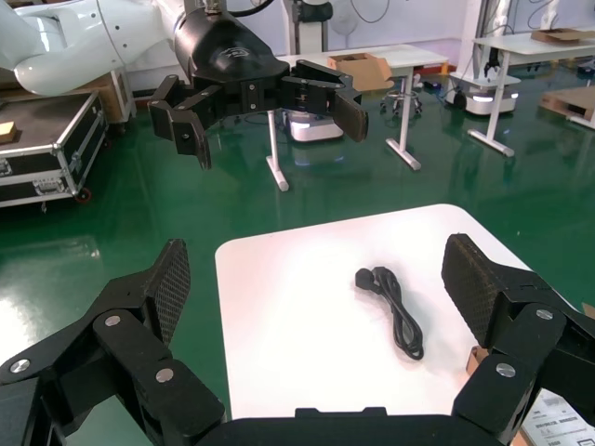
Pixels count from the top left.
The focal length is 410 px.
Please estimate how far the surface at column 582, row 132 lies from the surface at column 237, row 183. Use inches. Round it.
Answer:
Around 100 in.
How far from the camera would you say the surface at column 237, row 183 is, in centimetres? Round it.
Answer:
Roughly 258 cm from the viewpoint.
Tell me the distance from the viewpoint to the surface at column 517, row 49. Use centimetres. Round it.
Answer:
The depth is 234 cm.
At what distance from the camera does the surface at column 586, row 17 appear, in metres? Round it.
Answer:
That's 3.97 m.
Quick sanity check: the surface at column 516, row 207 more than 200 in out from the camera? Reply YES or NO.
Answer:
NO
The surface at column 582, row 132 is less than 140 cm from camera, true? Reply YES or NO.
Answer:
NO
